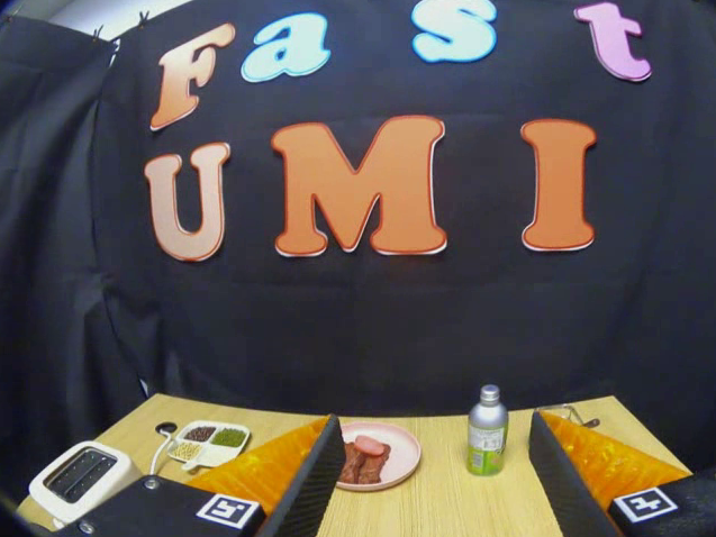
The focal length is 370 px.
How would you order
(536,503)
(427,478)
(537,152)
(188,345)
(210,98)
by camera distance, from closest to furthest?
(536,503)
(427,478)
(537,152)
(210,98)
(188,345)

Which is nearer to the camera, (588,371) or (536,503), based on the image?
(536,503)

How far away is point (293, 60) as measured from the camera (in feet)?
2.375

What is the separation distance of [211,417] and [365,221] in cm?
61.5

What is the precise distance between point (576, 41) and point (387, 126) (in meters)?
0.488

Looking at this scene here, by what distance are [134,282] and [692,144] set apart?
1.524m

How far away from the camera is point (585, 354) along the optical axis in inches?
26.58

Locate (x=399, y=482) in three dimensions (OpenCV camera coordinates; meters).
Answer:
(0.049, 0.407, 0.514)

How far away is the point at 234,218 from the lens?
83.5cm

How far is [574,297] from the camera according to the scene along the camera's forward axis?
66.3cm

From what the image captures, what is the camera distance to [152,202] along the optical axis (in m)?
0.904

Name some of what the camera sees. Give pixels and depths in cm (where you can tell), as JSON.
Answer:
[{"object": "toaster", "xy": [78, 475]}, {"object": "bottle", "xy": [487, 430], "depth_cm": 46.0}, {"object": "wooden table", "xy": [437, 526], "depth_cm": 39.4}, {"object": "pink plate", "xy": [406, 458], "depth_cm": 56.7}]

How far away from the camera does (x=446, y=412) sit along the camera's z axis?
0.782m

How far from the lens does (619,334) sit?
64.8 centimetres

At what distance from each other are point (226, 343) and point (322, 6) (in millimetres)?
1006

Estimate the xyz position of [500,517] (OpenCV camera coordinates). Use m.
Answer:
(0.180, 0.419, 0.387)

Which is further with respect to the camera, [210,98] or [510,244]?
[210,98]

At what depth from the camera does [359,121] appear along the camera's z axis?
71.0 centimetres
